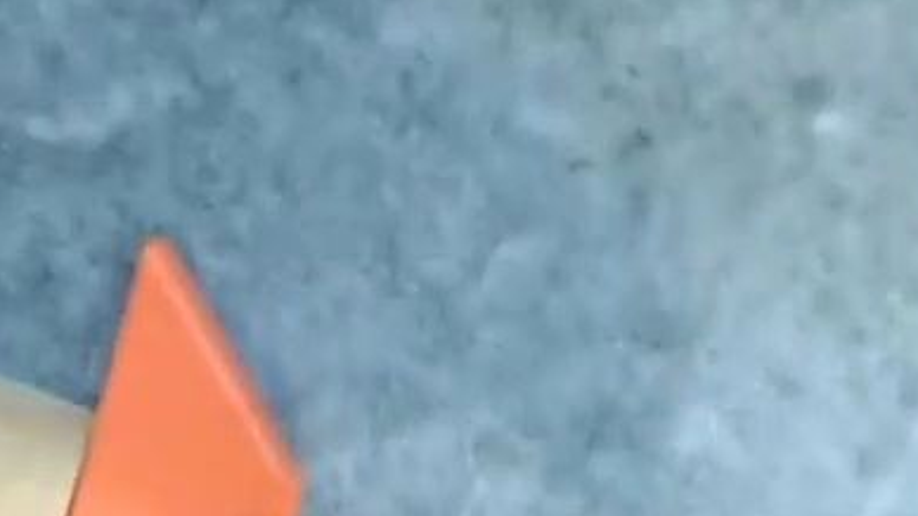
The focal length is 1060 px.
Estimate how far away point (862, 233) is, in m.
0.121
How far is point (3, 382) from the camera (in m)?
0.128
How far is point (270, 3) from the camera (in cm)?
11.4
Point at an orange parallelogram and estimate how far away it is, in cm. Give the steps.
Position in the image: (190, 486)
Edges: (89, 448), (296, 505)
Span in pixels = √((296 − 89)² + (505 − 448)²) = 215 px
True span ≈ 2.5 cm
Distance from the camera = focal length × true span ÷ span in pixels = 1060 × 2.5 ÷ 215 = 12.3 cm
